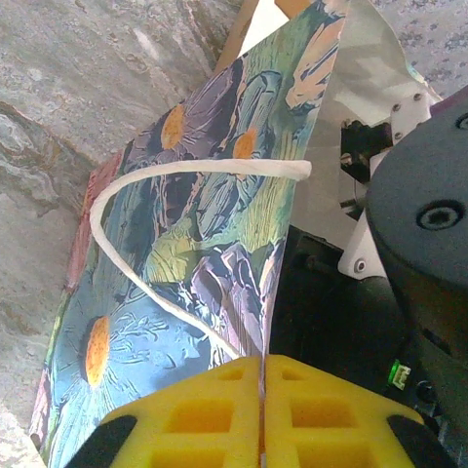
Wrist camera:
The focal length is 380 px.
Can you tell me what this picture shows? A close-up view past a gripper shows a colourful flower-patterned item with a pale looped strip across it, with grey marbled surfaces to the left and dark robot parts to the right.
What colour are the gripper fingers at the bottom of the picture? Bright yellow
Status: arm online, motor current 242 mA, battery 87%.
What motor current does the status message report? 242 mA
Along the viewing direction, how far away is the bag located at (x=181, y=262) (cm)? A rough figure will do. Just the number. 14
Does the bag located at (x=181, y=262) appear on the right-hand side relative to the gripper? No.
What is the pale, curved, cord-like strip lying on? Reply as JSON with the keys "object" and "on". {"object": "pale curved strip", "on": "flower-patterned surface"}
